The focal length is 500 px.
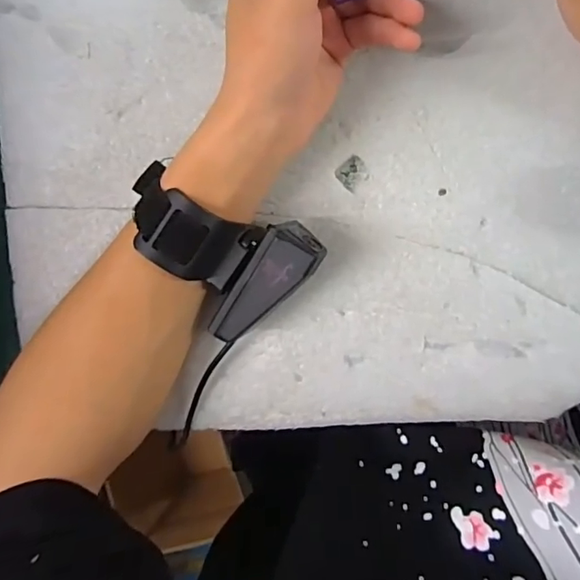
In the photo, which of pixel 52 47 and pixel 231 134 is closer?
pixel 231 134

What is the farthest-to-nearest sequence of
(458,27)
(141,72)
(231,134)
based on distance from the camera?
(141,72)
(458,27)
(231,134)

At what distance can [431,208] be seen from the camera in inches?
10.60

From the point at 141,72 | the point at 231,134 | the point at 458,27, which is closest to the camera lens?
the point at 231,134

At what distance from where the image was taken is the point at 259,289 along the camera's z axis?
0.257 m

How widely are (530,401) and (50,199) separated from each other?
0.985 feet

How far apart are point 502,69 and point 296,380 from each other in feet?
0.684

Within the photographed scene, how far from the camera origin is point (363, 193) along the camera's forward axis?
0.902ft

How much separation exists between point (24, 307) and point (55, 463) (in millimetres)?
104

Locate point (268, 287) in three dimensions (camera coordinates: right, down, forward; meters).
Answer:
(-0.010, -0.004, 0.257)

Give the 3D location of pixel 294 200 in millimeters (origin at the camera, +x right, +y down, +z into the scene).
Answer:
(3, -54, 282)

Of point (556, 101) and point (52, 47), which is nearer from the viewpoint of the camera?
point (556, 101)

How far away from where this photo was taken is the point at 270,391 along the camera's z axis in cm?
30.5

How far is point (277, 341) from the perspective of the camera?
0.975 ft

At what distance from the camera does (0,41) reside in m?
0.288

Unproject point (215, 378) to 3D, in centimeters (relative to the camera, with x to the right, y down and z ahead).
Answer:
(-4.3, 4.8, 30.9)

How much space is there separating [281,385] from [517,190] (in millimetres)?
173

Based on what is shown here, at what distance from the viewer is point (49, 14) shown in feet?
0.916

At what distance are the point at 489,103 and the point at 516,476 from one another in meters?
0.193

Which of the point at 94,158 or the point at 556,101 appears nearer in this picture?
the point at 556,101

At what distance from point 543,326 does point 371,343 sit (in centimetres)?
9.4

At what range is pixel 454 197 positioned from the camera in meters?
0.266

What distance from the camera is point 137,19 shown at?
271 mm
